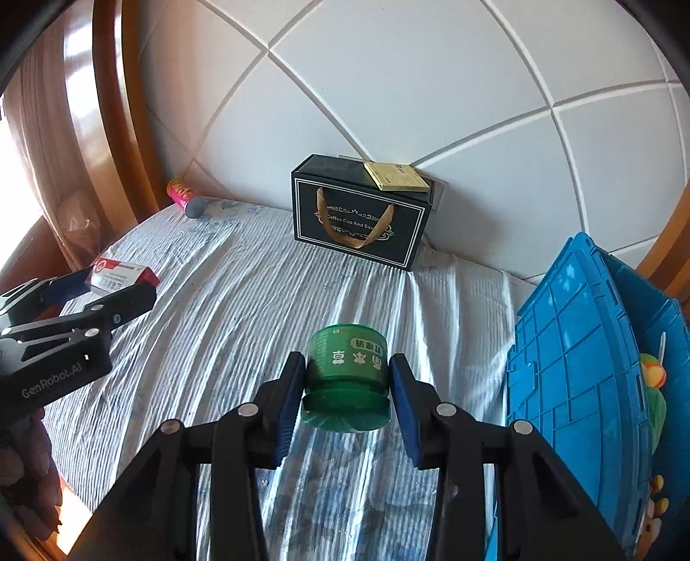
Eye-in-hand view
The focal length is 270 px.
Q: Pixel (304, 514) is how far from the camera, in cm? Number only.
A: 28.2
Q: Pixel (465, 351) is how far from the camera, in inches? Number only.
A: 18.3
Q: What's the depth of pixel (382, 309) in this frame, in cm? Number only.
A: 51.7
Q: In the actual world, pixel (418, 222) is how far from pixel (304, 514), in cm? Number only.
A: 53.6
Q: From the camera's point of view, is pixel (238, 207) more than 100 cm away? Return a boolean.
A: False
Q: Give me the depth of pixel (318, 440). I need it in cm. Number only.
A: 35.8
